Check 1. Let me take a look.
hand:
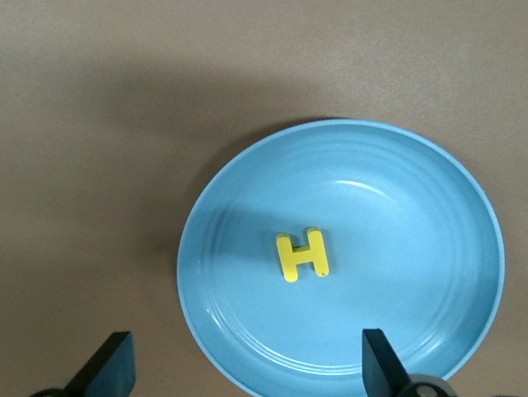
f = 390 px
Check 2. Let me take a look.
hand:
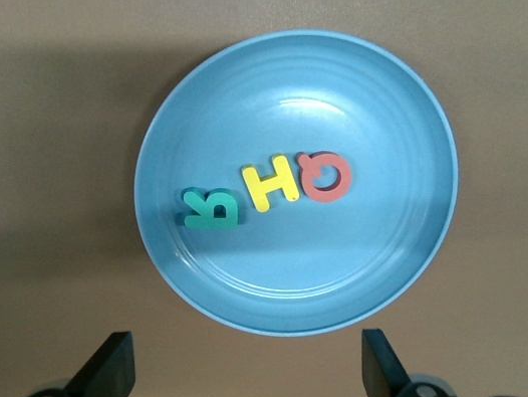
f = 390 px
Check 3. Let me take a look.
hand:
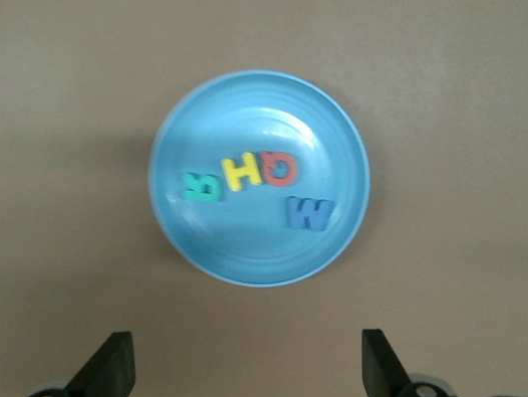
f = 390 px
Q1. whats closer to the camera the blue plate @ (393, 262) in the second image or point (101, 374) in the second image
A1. point (101, 374) in the second image

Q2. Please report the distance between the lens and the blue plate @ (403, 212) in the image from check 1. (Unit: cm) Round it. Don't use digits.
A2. twenty-four centimetres

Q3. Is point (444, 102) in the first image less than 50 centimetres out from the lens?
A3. yep

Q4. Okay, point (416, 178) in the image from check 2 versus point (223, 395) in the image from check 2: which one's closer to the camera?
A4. point (416, 178) in the image from check 2

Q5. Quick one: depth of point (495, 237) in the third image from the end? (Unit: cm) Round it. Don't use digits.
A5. twenty-two centimetres

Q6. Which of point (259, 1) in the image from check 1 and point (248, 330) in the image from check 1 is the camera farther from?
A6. point (248, 330) in the image from check 1

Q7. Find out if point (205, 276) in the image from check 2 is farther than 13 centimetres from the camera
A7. yep

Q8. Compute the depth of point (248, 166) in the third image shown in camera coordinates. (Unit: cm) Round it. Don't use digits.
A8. thirty-six centimetres

